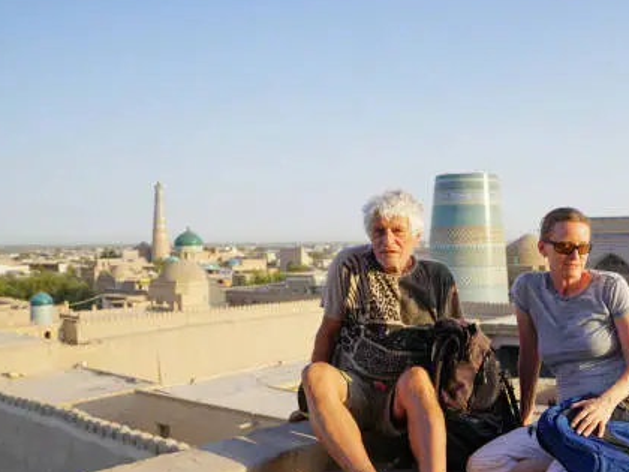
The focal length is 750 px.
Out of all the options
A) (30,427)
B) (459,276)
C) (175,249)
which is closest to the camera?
(30,427)

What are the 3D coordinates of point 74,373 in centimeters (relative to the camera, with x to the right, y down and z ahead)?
(-354, 203, 1122)

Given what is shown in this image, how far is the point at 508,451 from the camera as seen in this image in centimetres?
221

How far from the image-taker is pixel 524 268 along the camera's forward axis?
21.8 meters

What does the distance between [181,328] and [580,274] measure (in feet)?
41.9

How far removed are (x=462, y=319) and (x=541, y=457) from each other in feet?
1.75

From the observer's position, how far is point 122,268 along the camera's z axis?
3775cm

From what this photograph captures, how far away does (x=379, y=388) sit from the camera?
2.53 m

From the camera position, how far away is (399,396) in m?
2.31

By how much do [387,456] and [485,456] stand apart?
19.0 inches

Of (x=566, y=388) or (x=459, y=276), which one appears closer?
(x=566, y=388)

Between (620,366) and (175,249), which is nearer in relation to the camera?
(620,366)

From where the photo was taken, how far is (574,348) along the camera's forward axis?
2.37 m

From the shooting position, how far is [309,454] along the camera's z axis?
250 cm

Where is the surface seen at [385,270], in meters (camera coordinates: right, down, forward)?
(0.25, 0.12, 2.57)

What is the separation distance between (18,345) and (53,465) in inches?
189

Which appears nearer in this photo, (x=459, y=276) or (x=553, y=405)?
(x=553, y=405)

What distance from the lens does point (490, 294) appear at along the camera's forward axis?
1820cm

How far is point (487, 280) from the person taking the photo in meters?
18.2

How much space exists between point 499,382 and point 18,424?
6.04 metres

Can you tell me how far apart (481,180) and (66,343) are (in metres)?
10.5

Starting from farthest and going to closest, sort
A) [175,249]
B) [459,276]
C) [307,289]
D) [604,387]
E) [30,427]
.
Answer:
1. [175,249]
2. [307,289]
3. [459,276]
4. [30,427]
5. [604,387]

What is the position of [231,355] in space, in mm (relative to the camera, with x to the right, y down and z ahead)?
(-1706, 2473, 15513)
